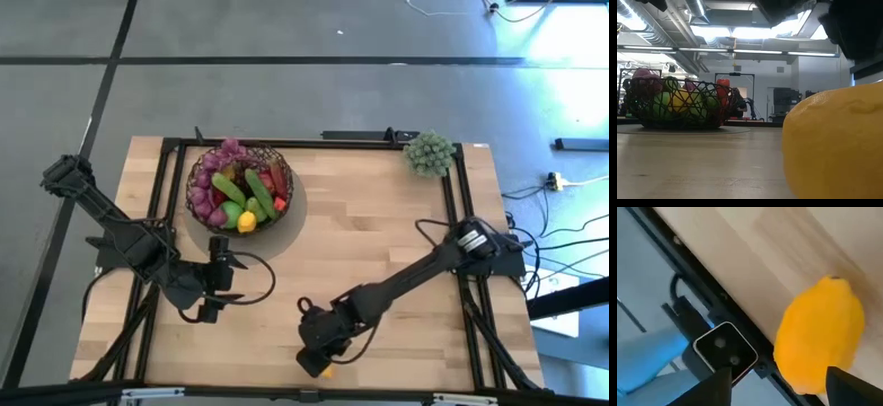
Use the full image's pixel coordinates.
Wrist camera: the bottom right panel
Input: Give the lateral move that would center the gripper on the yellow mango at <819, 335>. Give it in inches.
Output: 0.8 inches right
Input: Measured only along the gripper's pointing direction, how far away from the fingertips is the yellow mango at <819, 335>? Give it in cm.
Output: 1.6 centimeters
